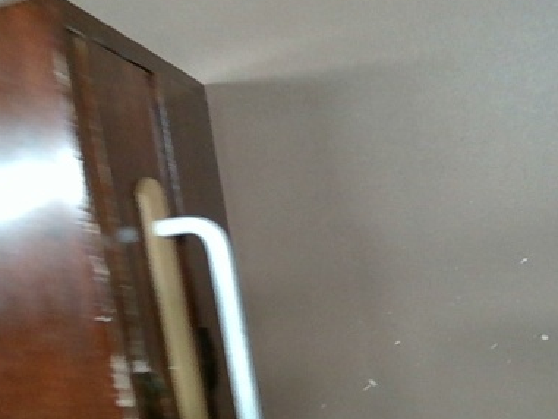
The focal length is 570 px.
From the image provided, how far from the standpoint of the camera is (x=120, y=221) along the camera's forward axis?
23.4 centimetres

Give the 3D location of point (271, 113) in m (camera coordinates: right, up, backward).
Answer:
(-0.006, 0.068, -0.415)

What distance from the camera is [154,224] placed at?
261 millimetres

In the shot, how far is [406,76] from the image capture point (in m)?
0.399

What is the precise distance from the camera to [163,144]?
0.302 metres

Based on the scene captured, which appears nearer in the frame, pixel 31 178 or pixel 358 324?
pixel 31 178

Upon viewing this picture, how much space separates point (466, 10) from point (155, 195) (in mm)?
250

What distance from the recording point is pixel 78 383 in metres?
0.216

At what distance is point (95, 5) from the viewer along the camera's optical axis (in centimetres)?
43.2

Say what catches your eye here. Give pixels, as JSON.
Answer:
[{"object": "handle", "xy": [235, 386]}]

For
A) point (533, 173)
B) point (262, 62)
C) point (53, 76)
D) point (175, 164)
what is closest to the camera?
point (53, 76)

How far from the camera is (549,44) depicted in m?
0.385

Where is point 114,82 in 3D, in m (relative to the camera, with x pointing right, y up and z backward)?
(-0.073, 0.056, -0.255)

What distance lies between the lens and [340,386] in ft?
1.359

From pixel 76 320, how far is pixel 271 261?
21.7 centimetres

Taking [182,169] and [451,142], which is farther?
[451,142]

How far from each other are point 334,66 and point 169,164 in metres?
0.160

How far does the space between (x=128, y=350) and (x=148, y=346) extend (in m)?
0.019
